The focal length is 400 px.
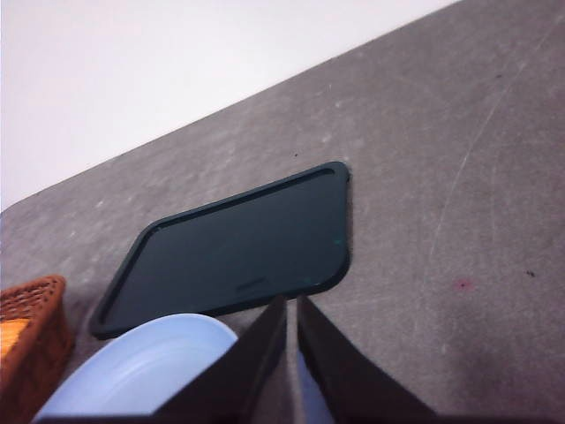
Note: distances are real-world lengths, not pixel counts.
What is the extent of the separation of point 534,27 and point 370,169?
0.860 feet

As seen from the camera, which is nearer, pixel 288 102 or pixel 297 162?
pixel 297 162

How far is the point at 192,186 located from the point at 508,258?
15.82 inches

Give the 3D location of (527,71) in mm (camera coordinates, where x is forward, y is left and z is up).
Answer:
(387, -229, 134)

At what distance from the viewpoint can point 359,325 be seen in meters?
0.257

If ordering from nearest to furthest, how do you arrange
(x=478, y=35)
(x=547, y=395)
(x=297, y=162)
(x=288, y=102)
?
(x=547, y=395)
(x=297, y=162)
(x=478, y=35)
(x=288, y=102)

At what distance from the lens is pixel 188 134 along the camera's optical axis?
726 millimetres

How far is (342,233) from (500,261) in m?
0.114

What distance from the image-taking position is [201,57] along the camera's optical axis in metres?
0.701

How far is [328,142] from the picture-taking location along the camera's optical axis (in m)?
0.461

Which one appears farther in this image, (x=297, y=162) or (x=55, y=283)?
(x=297, y=162)

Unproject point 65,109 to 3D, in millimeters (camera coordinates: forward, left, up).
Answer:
(779, 436, 198)

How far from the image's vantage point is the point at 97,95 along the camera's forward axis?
29.82 inches

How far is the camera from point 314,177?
0.408 meters

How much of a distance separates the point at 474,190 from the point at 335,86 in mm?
335

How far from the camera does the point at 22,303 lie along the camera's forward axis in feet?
1.291

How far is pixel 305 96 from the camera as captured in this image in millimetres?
605

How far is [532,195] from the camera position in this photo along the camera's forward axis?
0.893ft

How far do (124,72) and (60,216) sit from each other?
28.1 cm

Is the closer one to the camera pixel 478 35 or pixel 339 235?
pixel 339 235

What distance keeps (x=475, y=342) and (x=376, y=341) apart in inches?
2.17

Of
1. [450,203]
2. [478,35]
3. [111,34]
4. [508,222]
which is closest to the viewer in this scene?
[508,222]

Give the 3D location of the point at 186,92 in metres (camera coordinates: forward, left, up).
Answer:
(0.742, 0.192, 0.220)
